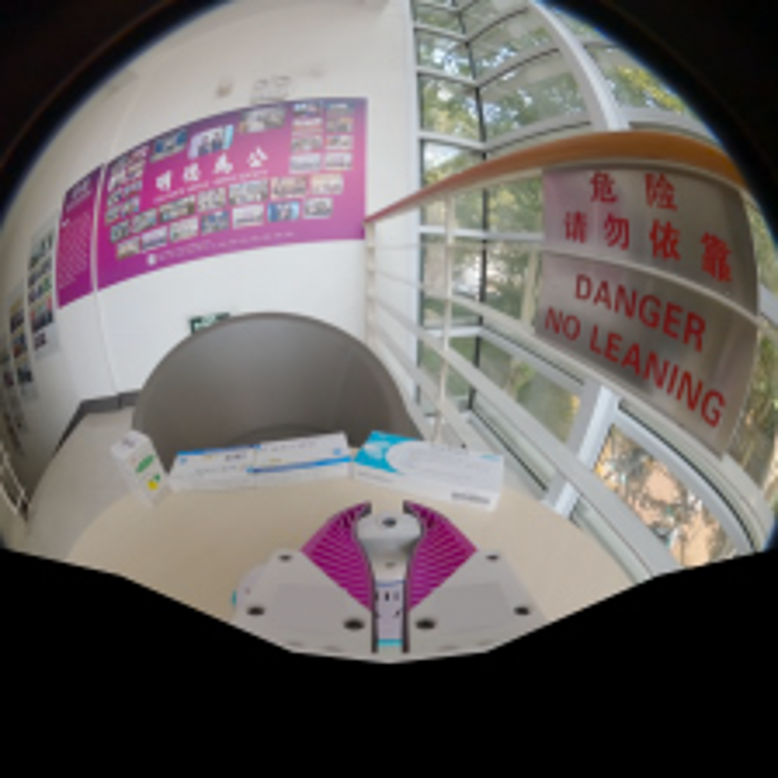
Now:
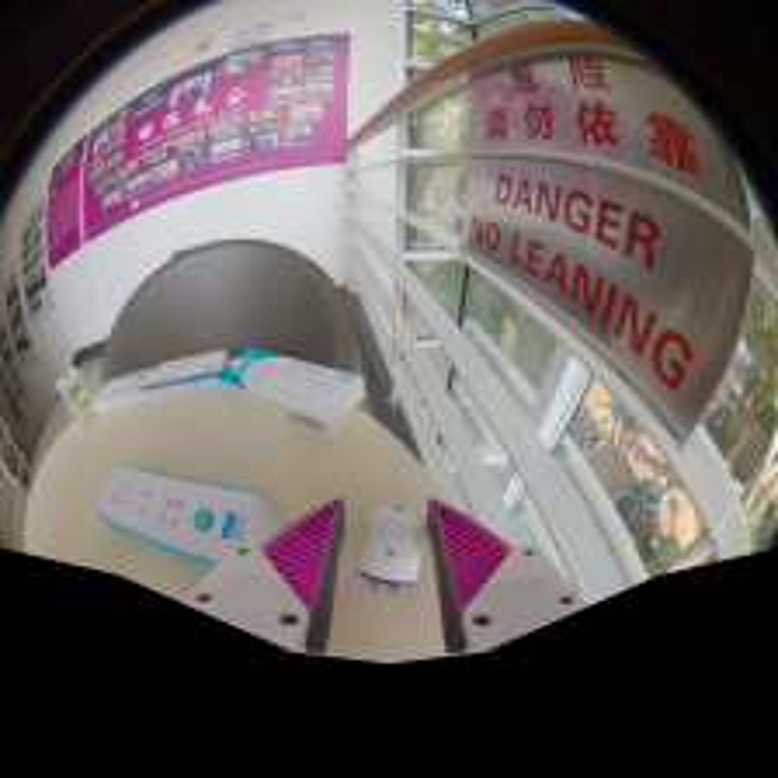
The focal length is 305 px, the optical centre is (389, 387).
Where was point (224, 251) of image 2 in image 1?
[268, 324]
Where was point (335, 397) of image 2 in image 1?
[490, 476]
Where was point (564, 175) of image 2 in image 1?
[639, 281]
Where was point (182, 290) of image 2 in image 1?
[222, 359]
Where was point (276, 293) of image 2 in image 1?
[323, 372]
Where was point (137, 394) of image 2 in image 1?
[239, 475]
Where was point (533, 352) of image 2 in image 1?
[548, 419]
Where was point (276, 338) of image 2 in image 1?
[322, 417]
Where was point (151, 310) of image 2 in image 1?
[187, 377]
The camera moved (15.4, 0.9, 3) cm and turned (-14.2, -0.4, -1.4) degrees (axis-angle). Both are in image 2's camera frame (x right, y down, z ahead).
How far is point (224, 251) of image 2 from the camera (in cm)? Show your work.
In image 1: (268, 324)
Lens distortion: too large to triangulate
Depth ≈ 77.9 cm
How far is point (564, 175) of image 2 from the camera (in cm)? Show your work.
In image 1: (639, 281)
Lens distortion: too large to triangulate
Depth ≈ 18.4 cm
